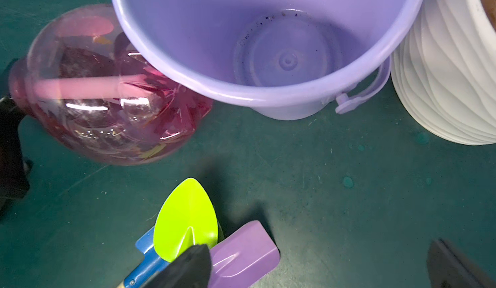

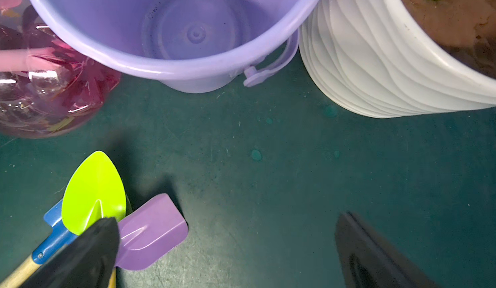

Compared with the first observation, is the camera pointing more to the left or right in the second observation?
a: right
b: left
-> a
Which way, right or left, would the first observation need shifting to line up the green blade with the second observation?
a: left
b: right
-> a
